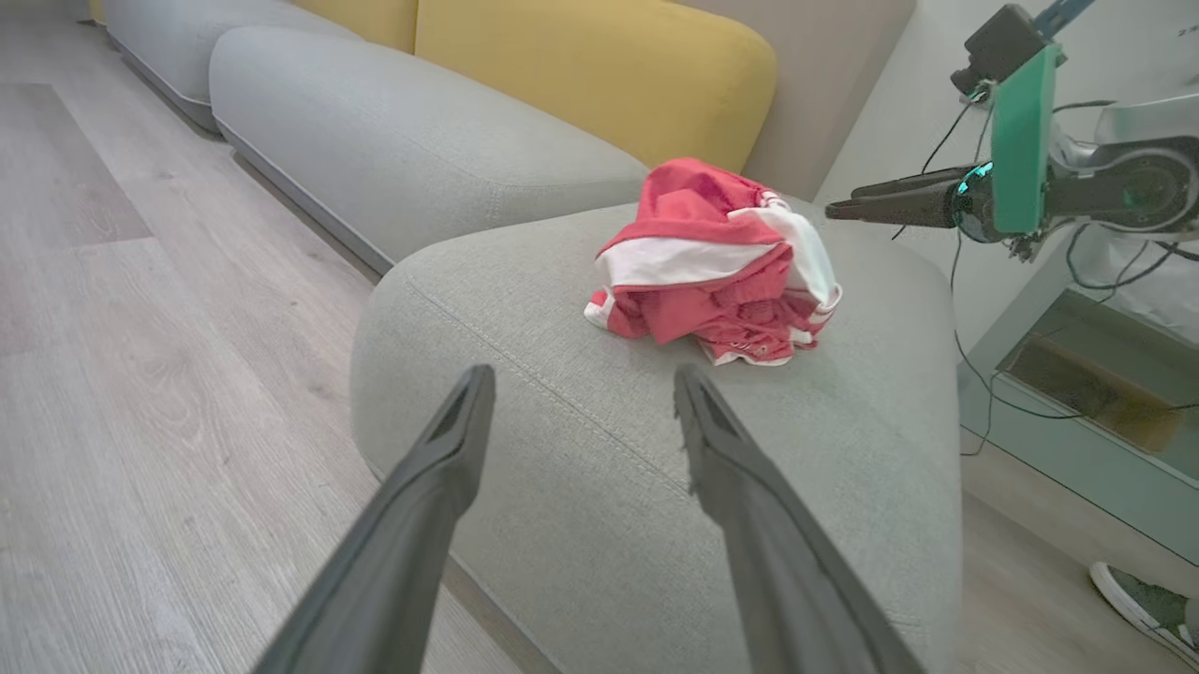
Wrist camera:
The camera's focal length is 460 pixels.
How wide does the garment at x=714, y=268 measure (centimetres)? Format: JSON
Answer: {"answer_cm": 17.7}
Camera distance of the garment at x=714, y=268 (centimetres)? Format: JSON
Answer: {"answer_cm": 31.7}
